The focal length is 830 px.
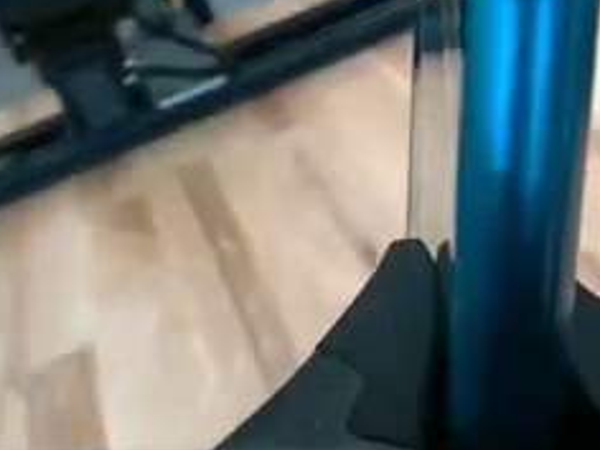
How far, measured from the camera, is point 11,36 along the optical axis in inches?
20.47

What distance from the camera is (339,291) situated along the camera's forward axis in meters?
0.400

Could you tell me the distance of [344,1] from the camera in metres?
0.640

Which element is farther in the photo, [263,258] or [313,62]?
[313,62]

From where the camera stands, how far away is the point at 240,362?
15.17 inches

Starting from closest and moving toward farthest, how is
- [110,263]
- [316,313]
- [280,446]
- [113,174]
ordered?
1. [280,446]
2. [316,313]
3. [110,263]
4. [113,174]

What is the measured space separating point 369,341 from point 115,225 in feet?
1.507

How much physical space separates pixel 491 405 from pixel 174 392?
32.8 centimetres

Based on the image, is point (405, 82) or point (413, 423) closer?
point (413, 423)

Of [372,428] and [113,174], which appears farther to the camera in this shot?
[113,174]

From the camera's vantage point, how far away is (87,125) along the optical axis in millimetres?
588

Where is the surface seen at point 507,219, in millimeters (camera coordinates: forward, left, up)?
(64, -16, 0)

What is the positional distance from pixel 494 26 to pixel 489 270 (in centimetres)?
1.9

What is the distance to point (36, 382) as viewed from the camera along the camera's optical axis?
0.425 m

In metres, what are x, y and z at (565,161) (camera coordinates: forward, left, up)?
(0.062, -0.021, 0.005)

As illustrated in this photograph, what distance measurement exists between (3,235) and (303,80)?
0.735ft

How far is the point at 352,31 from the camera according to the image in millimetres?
604

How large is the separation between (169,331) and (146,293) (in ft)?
0.130

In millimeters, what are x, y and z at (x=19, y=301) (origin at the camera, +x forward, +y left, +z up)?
(487, 154, -41)

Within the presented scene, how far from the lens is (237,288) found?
16.89 inches

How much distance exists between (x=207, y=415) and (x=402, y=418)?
0.313 meters

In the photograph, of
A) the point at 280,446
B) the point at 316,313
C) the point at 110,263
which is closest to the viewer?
the point at 280,446

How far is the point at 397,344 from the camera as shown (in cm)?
7.5
